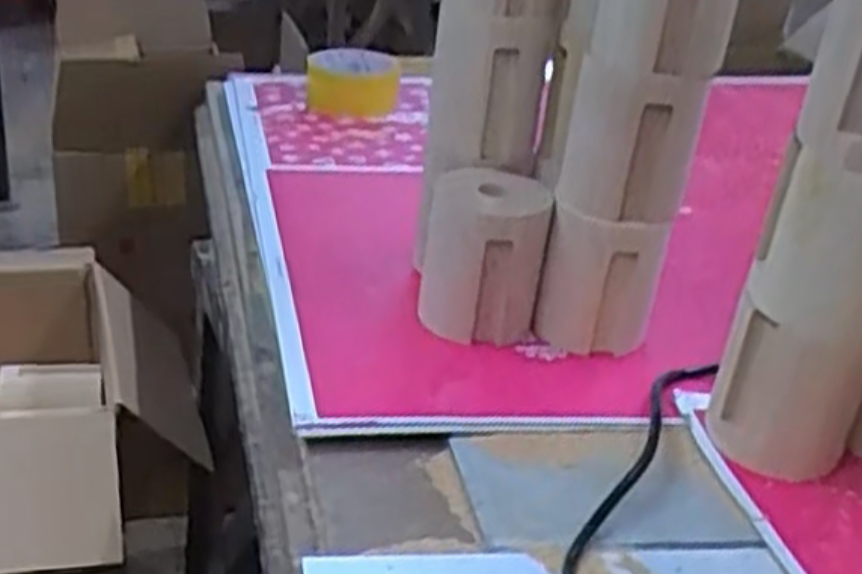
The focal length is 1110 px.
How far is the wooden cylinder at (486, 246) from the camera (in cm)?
77.3
